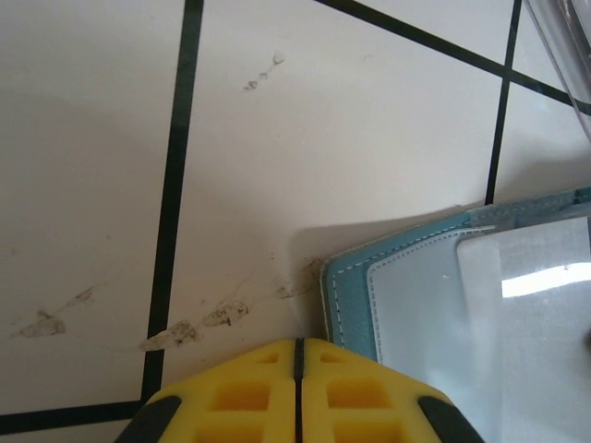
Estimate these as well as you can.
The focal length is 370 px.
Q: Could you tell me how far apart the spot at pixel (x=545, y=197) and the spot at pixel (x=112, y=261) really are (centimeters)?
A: Approx. 13.9 cm.
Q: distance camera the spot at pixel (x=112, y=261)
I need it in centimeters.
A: Approx. 7.4 cm.
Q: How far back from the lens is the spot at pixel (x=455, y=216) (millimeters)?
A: Approx. 111 mm.
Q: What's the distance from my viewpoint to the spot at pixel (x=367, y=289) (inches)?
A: Approx. 3.7 in.
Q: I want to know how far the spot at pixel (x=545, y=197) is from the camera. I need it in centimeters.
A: Approx. 12.9 cm.
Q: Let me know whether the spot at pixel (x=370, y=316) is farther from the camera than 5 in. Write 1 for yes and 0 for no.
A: 0
